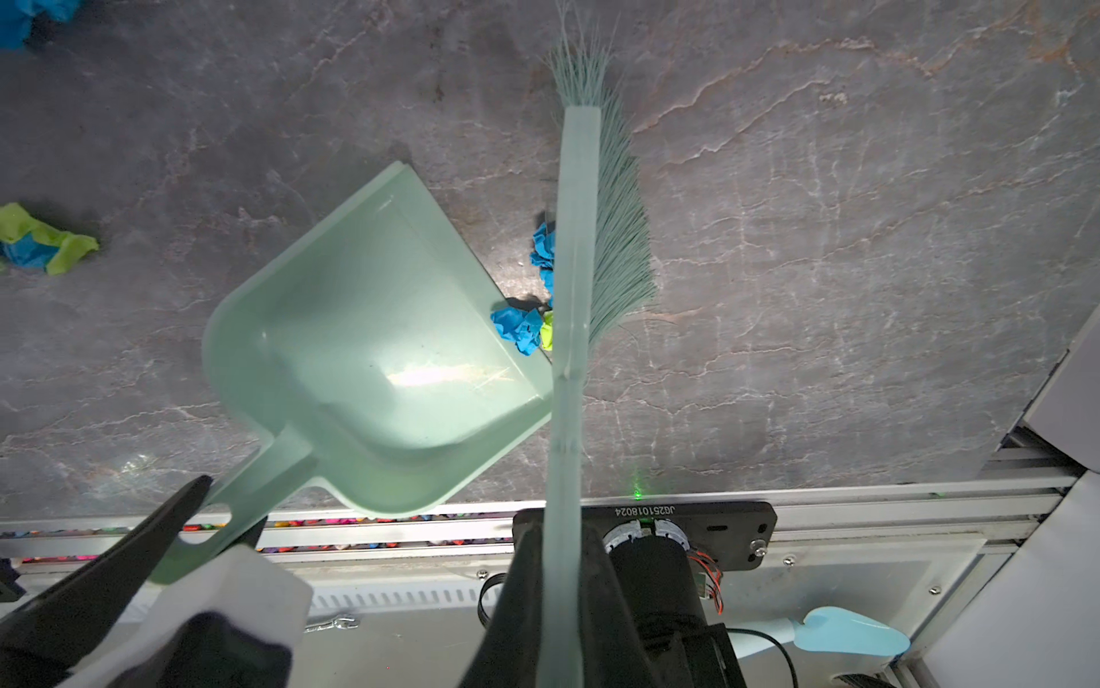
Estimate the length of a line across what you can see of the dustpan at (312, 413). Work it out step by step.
Physical size ≈ 13.0 cm
Edges: (224, 299), (393, 517)
Size in pixels = √((393 - 224)² + (517 - 299)²) = 276 px
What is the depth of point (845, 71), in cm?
16.0
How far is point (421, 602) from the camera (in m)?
0.344
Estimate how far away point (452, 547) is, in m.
0.313
